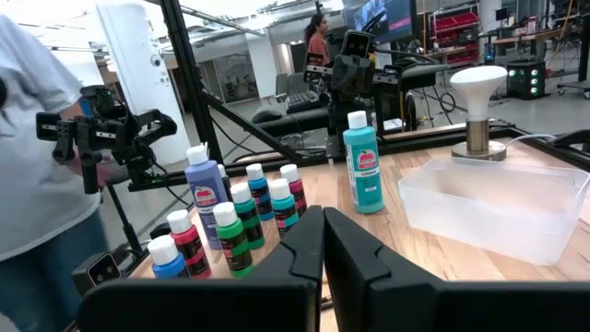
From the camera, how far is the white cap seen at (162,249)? 322 mm
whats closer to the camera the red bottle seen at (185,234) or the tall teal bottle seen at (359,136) the red bottle
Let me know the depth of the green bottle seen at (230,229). 377 mm
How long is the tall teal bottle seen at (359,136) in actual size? 160 mm
